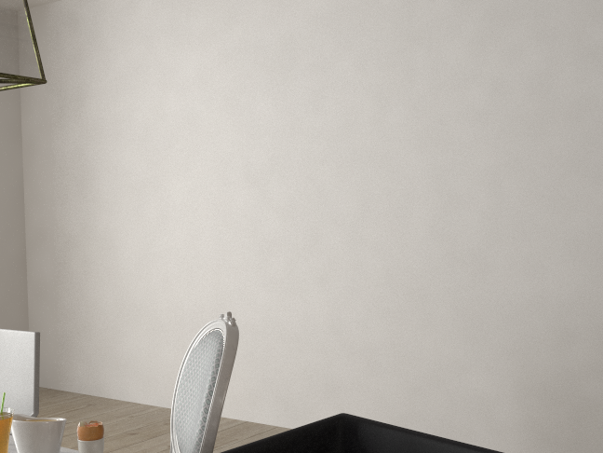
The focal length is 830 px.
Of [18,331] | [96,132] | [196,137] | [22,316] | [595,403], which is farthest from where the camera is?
[22,316]

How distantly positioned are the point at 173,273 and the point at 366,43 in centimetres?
163

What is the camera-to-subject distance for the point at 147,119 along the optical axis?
460cm

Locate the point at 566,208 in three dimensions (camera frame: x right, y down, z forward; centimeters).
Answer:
(105, -7, 333)

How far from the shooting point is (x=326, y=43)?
395 cm

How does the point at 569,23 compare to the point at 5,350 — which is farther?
the point at 569,23

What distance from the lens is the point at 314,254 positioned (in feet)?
13.1

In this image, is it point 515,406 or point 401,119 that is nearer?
point 515,406

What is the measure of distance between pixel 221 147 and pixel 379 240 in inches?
40.7

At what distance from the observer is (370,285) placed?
3832 millimetres

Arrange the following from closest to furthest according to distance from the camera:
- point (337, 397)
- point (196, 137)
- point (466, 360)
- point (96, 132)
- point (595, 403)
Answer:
point (595, 403)
point (466, 360)
point (337, 397)
point (196, 137)
point (96, 132)

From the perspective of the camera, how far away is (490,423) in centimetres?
352

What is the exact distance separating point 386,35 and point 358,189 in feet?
2.29

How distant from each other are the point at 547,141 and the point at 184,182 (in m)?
1.95

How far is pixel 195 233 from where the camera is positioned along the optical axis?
14.5 feet

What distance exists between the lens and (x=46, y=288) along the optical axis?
512cm

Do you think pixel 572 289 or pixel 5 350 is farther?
pixel 572 289

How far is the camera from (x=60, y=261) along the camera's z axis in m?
5.05

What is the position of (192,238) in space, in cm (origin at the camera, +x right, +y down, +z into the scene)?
(-59, 6, 444)

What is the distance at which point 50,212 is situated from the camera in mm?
5082

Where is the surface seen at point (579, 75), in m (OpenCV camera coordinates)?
(1.08, -0.59, 3.30)

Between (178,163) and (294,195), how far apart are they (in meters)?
0.78

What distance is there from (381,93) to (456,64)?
1.21 feet
